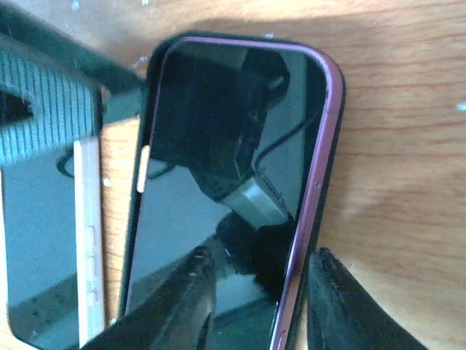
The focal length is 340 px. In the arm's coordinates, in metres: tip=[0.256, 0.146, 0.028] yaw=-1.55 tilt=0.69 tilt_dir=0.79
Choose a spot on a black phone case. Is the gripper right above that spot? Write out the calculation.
Black phone case: at (154, 65)
Spot straight below the gripper: (276, 252)
Offset right in the picture ~ -0.048 m
Offset up in the picture ~ 0.062 m
Picture right, in the arm's axes = (cos(yaw), sin(yaw)) = (cos(-1.55), sin(-1.55)) = (0.021, -1.000)
Picture up, in the arm's axes = (-sin(yaw), cos(yaw)) = (1.000, 0.021)
Move = offset right * picture right + offset up * picture up = -0.048 * (0.021, -1.000) + 0.062 * (1.000, 0.021) = (0.061, 0.049) m
Goal = tip + move = (0.256, 0.146) + (0.061, 0.049) = (0.317, 0.195) m
Distance to move = sqrt(0.061**2 + 0.049**2) = 0.078 m
Lined up (within 0.02 m)? 0.078 >= 0.02, so no
